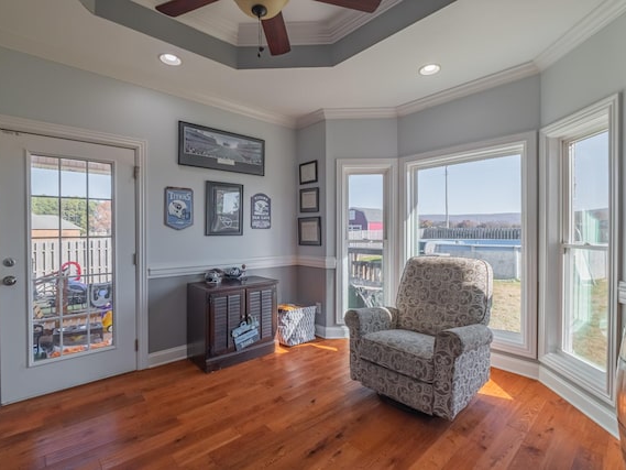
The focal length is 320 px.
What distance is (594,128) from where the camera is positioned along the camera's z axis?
84.6 inches

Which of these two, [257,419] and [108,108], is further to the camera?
[108,108]

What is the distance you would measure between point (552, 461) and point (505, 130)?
90.6 inches

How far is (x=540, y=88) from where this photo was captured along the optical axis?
8.13 feet

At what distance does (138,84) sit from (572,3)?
3.08 meters

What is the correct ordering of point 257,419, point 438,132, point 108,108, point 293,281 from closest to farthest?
point 257,419 → point 108,108 → point 438,132 → point 293,281

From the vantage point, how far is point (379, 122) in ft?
11.1

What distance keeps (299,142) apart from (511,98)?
7.03ft

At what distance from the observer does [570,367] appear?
2241 mm

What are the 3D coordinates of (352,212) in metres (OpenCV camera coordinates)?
(0.44, -0.25, 3.54)

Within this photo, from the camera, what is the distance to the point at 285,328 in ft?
10.6

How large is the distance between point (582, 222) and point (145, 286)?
3445mm

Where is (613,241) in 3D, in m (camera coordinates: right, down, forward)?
(1.78, 0.04, 1.90)

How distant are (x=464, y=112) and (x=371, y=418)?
264 cm

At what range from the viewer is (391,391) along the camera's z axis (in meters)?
2.08

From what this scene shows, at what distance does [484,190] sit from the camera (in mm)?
2883

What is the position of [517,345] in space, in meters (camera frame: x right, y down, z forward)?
(1.69, 0.91, 2.63)

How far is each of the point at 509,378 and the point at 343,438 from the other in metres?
1.59

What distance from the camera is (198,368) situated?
274cm

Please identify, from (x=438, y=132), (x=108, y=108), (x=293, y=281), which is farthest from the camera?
(x=293, y=281)

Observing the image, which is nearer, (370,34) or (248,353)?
(370,34)

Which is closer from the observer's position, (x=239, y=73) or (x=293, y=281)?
(x=239, y=73)

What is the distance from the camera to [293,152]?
3.80 metres
